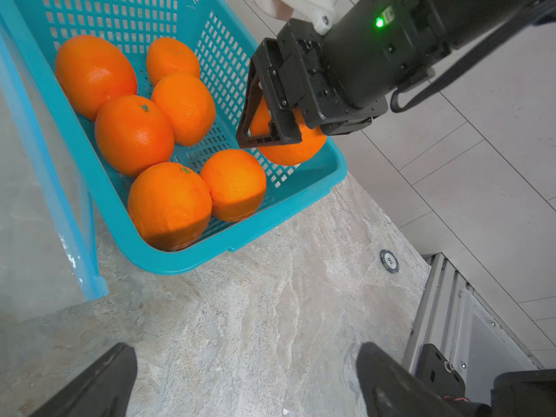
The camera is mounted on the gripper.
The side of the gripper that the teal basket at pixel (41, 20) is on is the left.
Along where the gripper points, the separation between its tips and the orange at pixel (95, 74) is 8.3 inches.
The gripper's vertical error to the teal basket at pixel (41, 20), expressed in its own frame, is 5.8 inches up.
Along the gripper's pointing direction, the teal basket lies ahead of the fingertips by 9.9 inches.
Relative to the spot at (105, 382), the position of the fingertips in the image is higher.
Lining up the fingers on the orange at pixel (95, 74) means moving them 6.2 inches left and 3.8 inches up.
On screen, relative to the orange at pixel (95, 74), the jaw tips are lower.
